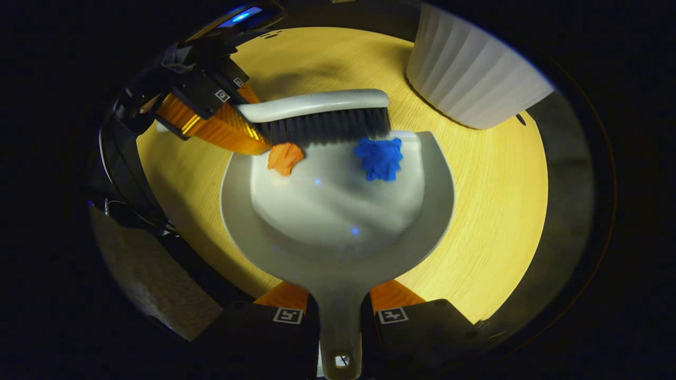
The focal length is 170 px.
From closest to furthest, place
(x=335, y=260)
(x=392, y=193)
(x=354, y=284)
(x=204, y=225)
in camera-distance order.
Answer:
1. (x=354, y=284)
2. (x=335, y=260)
3. (x=392, y=193)
4. (x=204, y=225)

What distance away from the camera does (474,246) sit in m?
0.163

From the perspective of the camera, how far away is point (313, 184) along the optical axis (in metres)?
0.168

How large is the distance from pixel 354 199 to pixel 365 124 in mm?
86

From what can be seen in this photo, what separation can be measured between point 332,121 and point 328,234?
12.2cm

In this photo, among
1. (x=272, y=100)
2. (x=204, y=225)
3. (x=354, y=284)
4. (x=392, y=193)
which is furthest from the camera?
(x=272, y=100)

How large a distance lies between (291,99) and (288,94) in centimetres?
12.9

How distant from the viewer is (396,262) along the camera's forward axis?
4.66 inches

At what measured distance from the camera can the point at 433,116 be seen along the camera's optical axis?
19.5cm

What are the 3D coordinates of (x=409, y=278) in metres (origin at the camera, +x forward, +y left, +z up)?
(0.165, -0.083, -0.114)

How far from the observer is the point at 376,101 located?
131mm

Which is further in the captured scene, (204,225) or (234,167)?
(204,225)

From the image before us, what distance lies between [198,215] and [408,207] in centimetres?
28.4

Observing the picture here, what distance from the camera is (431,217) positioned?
13.5 cm

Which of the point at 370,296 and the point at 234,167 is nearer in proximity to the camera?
the point at 370,296

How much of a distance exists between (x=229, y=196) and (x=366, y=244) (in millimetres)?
139

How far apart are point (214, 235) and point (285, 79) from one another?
306 mm

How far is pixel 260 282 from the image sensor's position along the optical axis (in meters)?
0.171

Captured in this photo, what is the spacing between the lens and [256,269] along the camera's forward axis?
174 millimetres

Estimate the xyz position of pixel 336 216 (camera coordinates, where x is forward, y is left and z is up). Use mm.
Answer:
(161, 2, -24)

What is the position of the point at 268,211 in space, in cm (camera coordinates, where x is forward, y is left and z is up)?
(16.0, 7.2, -2.0)

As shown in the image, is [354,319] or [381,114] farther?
[381,114]

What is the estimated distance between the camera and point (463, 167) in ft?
0.594
